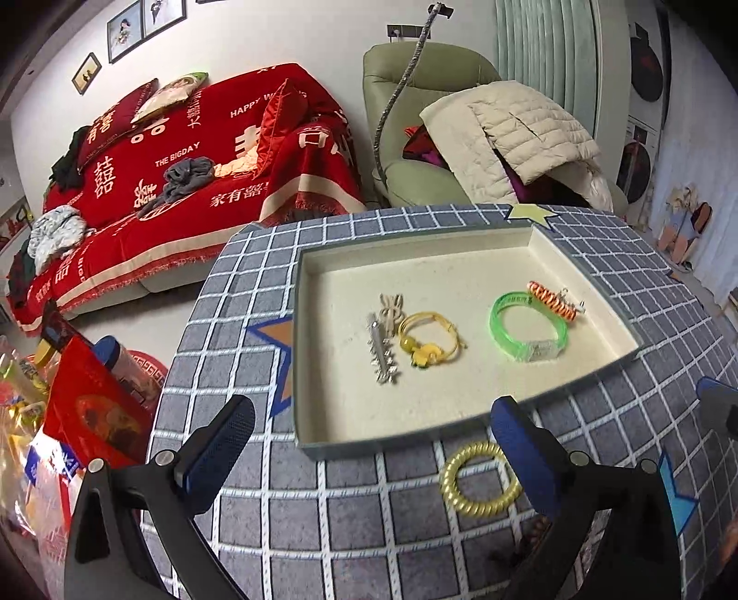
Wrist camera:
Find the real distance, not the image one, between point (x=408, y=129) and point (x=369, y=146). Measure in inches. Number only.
20.3
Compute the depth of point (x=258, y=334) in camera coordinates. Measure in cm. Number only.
25.5
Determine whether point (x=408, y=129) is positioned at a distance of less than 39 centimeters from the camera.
No.
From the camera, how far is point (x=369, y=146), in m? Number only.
1.385
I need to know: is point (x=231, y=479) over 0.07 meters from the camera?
Yes.
